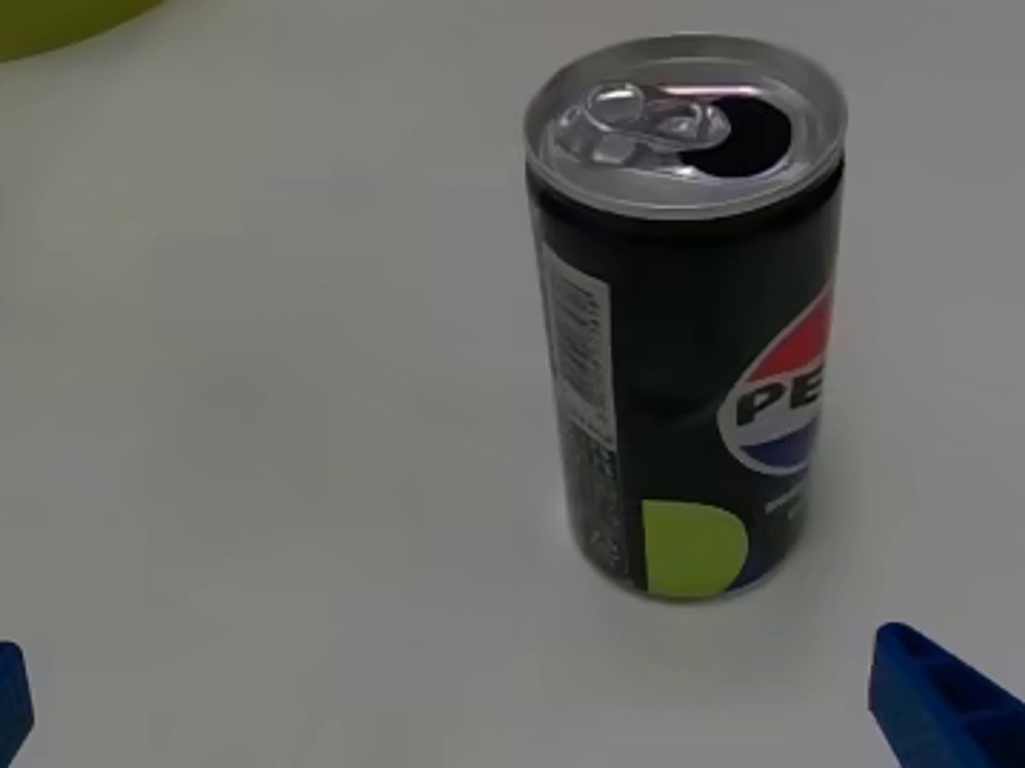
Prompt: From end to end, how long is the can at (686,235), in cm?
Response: 11.3

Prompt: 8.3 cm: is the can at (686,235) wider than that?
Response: No

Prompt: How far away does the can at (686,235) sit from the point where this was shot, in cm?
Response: 17.1

